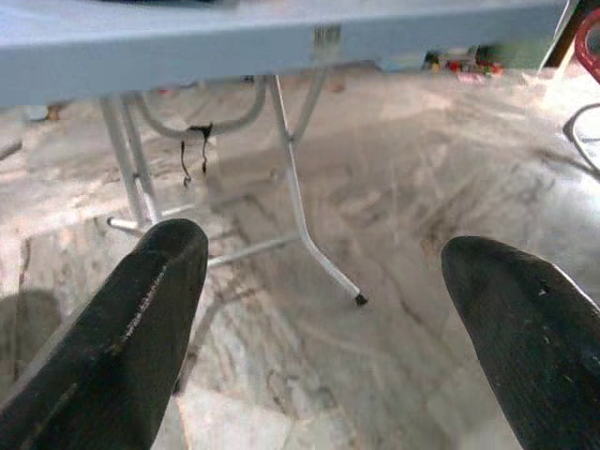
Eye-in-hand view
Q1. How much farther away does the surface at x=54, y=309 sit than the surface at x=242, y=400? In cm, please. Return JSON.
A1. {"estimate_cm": 12.6}

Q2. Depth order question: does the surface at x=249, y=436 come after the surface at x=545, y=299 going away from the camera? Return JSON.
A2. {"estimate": true}

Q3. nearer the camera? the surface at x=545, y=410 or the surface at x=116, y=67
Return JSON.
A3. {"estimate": "surface at x=545, y=410"}

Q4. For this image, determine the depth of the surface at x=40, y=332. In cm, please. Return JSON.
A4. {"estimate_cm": 90.6}

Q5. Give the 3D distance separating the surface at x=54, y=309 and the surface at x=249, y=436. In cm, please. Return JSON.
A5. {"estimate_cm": 58.3}

